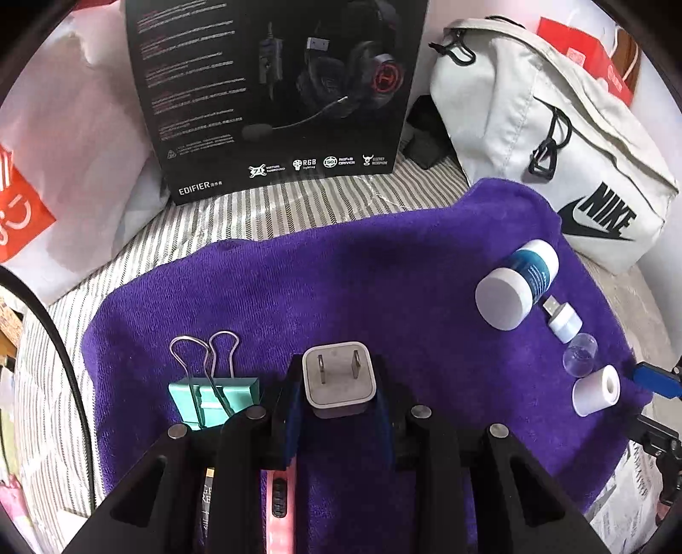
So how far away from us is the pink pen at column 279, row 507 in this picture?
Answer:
Approx. 79 mm.
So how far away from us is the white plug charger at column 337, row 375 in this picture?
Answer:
Approx. 98 mm.
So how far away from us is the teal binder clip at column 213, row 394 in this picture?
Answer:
Approx. 98 mm.
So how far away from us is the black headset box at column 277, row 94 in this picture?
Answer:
Approx. 142 mm.
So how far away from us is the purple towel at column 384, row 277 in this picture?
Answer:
Approx. 151 mm.
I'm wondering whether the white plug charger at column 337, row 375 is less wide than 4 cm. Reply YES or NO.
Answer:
YES.
